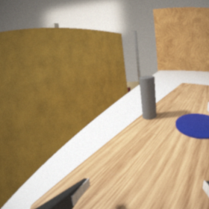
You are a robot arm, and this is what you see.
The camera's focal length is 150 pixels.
> What is the depth value of the coaster at x=199, y=126?
[1] 22.3 cm
[2] 11.9 cm
[3] 41.7 cm
1
> What is the depth value of the surface at x=13, y=159?
[1] 41.2 cm
[2] 159.9 cm
[3] 81.1 cm
1
> What is the depth value of the surface at x=22, y=51?
[1] 44.4 cm
[2] 13.7 cm
[3] 30.0 cm
[4] 20.2 cm
1
> What is the depth value of the cylinder at x=148, y=97?
[1] 27.9 cm
[2] 6.9 cm
[3] 13.9 cm
[4] 3.4 cm
1
> What is the depth value of the surface at x=114, y=200?
[1] 13.5 cm
[2] 20.4 cm
1
